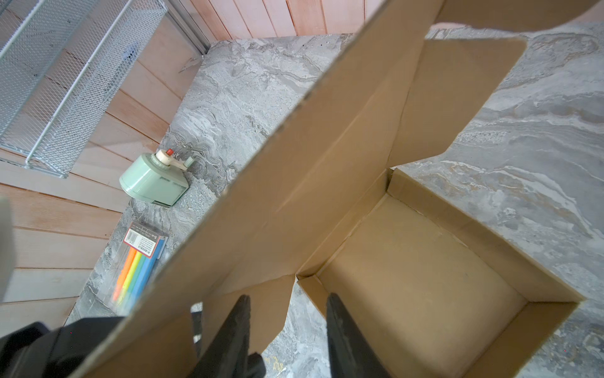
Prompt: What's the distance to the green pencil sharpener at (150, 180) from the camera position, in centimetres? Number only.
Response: 34.2

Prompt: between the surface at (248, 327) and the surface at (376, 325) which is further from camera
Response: surface at (376, 325)

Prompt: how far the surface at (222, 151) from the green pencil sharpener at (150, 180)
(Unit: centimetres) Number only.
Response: 12.6

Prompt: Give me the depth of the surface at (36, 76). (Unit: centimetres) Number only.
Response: 34.6

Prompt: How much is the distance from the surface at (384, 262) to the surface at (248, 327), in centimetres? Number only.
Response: 19.8

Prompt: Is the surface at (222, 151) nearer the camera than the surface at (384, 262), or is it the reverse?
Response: surface at (384, 262)

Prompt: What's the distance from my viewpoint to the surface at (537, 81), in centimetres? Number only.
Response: 24.1

